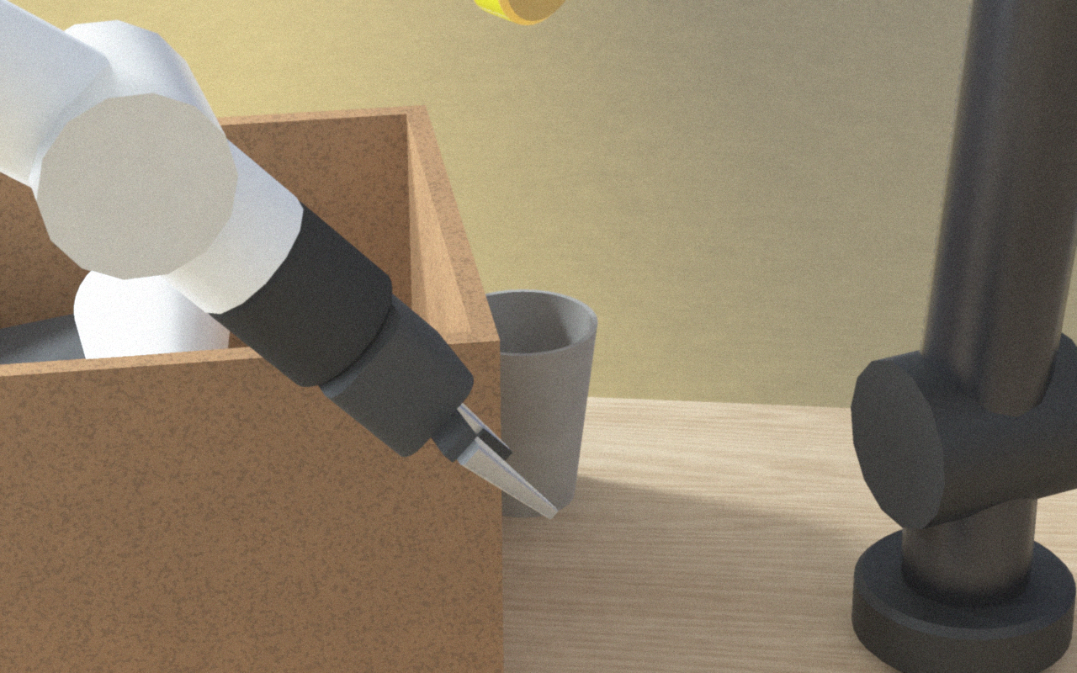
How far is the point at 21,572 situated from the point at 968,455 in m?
0.462

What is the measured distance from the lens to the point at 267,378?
4.211ft

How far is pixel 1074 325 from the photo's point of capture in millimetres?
3320

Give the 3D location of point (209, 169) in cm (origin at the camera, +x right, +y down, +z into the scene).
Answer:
(-12.2, -6.2, 103.5)

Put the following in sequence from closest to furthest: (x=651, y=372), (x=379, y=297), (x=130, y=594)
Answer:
(x=379, y=297) < (x=130, y=594) < (x=651, y=372)

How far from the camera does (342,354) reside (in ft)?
3.595

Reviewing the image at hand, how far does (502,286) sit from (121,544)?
6.974ft

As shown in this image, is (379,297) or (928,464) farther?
(928,464)

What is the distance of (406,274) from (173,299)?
0.817 feet

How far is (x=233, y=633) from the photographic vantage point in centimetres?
134.1

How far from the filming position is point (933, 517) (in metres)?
1.383

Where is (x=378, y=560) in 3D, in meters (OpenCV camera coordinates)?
(-0.077, 0.108, 1.336)

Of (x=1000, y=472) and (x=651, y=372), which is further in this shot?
(x=651, y=372)

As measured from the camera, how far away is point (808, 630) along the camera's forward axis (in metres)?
1.476

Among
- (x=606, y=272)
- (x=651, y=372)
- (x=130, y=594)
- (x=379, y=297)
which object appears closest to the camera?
(x=379, y=297)

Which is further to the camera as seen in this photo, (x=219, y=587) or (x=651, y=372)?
(x=651, y=372)

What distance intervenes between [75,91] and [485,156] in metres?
2.778

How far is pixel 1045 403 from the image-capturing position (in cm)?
138.7

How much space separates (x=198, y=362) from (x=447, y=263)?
166 millimetres

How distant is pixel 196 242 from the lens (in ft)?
3.431

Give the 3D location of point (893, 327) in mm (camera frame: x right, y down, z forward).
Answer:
(424, -11, 3317)

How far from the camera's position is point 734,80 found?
404.9 centimetres

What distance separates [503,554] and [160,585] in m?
0.275
